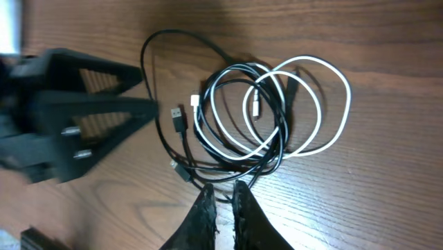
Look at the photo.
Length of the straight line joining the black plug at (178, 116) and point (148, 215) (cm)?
They're about 17.7 cm apart.
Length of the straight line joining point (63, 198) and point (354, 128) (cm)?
They're about 55.1 cm apart.
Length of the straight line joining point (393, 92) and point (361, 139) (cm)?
They're about 5.1 cm apart.
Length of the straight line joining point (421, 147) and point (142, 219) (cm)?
They're about 37.8 cm apart.
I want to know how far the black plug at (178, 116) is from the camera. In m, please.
I'd estimate 0.311 m.
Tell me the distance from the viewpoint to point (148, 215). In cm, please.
It's about 36.2 cm away.
